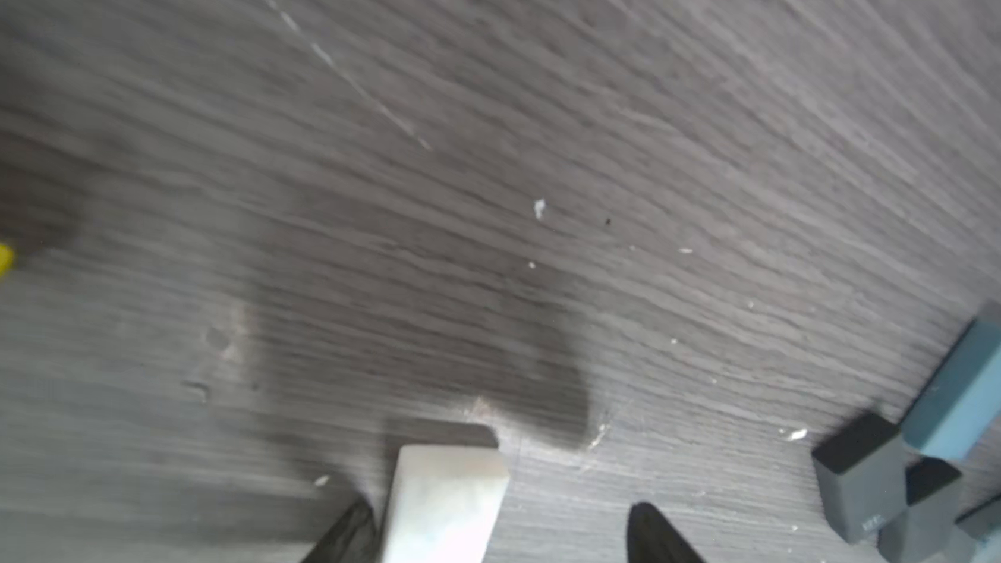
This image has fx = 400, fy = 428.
Would shoving the blue eraser at <952, 422> leftward bring it closer to the middle of the picture? Return JSON. Answer: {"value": "yes"}
If I exchange the positions of the blue eraser at <952, 422> and the white eraser at <449, 487>, which way does the blue eraser at <952, 422> travel in this photo, right or left? Return JSON. Answer: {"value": "left"}
